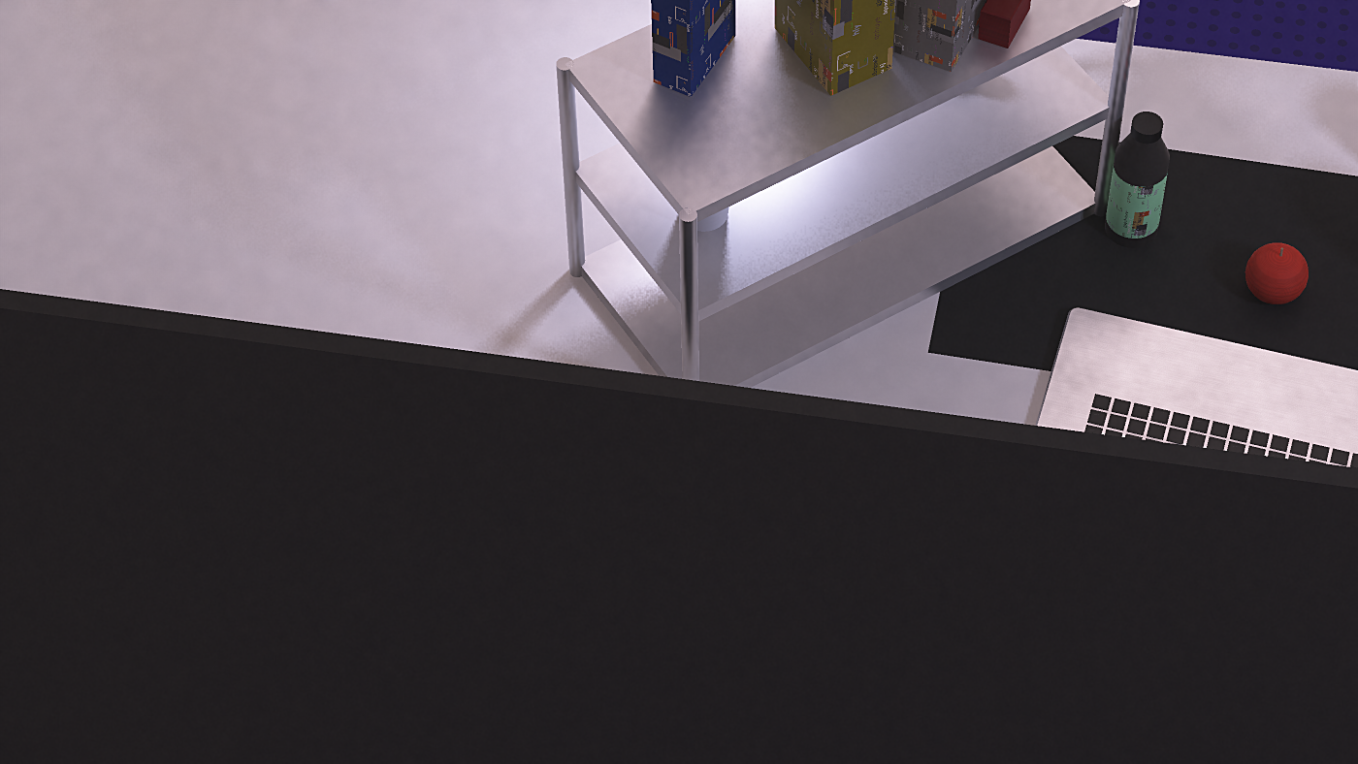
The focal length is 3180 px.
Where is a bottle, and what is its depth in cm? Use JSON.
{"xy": [1138, 183], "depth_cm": 307.9}
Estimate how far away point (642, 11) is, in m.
3.361
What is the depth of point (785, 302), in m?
3.100
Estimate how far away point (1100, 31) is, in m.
4.551
